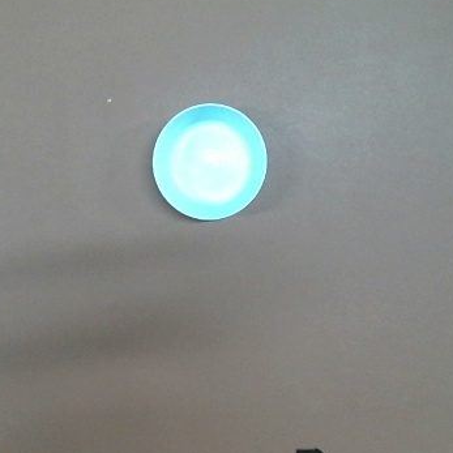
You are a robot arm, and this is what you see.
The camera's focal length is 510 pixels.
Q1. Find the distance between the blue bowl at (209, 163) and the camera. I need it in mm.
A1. 570

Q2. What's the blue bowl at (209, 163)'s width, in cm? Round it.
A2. 13

